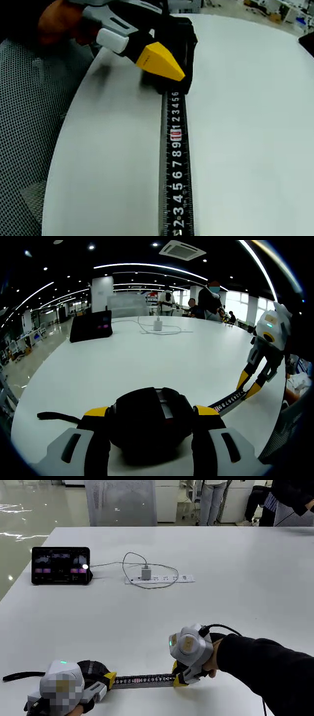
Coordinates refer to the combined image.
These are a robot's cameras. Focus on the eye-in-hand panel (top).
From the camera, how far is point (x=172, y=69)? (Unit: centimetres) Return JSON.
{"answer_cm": 17.4}
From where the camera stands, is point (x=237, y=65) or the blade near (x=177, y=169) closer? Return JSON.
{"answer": "blade near (x=177, y=169)"}
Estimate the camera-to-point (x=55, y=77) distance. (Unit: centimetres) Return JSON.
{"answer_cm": 23.7}
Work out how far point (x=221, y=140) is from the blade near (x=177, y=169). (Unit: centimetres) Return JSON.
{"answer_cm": 5.9}
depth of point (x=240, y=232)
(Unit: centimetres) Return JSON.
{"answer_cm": 10.0}
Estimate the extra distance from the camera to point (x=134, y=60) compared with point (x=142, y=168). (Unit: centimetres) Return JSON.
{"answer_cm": 3.3}
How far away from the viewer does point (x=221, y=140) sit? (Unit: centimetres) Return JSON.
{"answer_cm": 15.6}
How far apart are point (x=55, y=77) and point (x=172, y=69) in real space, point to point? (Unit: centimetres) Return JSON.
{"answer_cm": 19.6}
